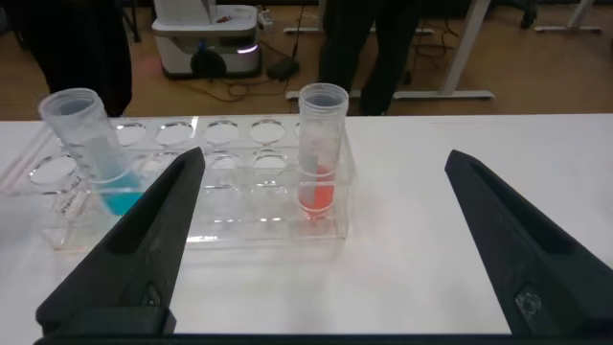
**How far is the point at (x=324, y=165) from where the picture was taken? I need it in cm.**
Roughly 20.8 centimetres.

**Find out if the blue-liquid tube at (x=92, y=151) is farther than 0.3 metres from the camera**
nope

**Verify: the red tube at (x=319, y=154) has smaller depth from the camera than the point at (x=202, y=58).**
yep

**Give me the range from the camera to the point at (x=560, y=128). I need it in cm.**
About 36.6 centimetres from the camera.

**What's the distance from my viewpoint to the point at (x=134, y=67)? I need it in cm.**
Roughly 196.5 centimetres from the viewpoint.

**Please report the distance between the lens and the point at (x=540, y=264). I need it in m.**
The point at (x=540, y=264) sits about 0.079 metres away.

